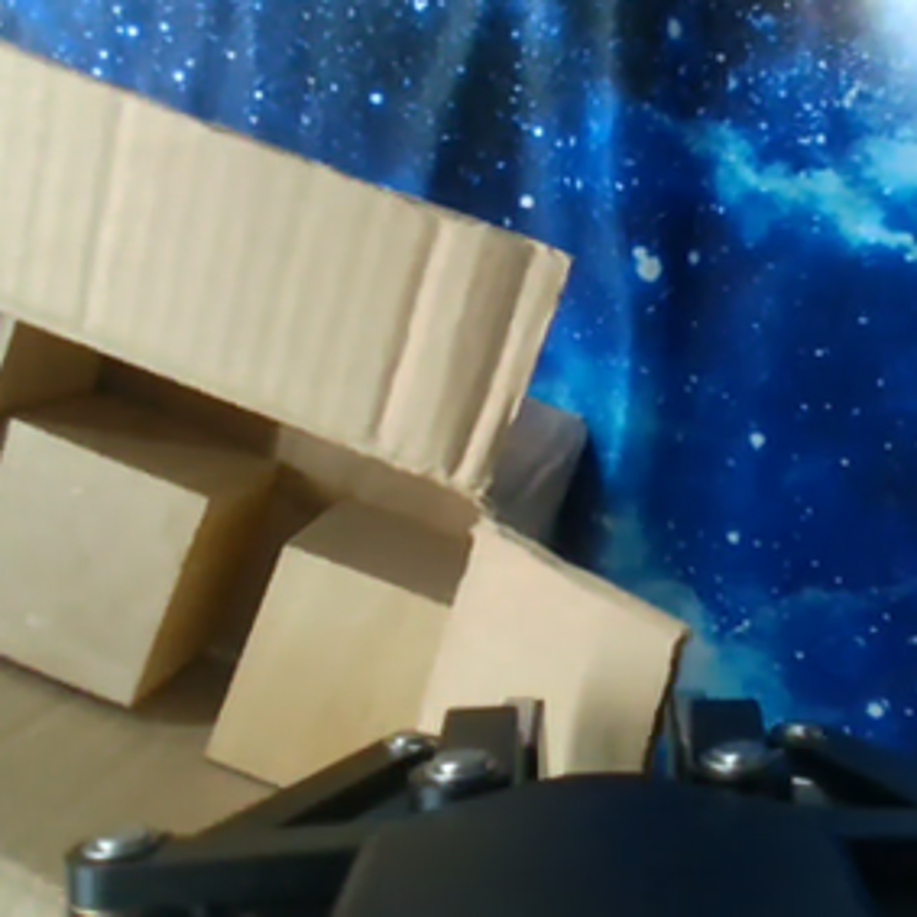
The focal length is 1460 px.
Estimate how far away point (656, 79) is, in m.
0.412
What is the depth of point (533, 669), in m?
0.249
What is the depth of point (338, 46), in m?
0.431
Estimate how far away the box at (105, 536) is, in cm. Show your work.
True size ≈ 7.4 cm
Edge pixels: (46, 671), (160, 414)
Apparent size = √((160 - 46)² + (671 - 414)²) = 281 px
Depth = focal length · true size / apparent size = 1460 · 7.4 / 281 = 38.4 cm
